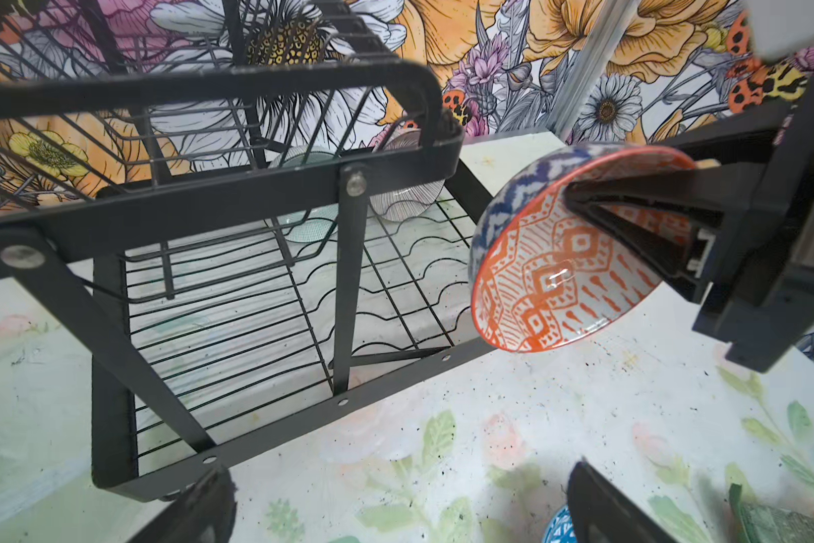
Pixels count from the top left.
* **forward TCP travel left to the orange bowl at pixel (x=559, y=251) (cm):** 13.7
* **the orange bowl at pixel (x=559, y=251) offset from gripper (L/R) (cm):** right: 10.0
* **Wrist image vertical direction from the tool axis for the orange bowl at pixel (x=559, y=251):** up
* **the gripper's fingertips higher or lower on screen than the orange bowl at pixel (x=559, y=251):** lower
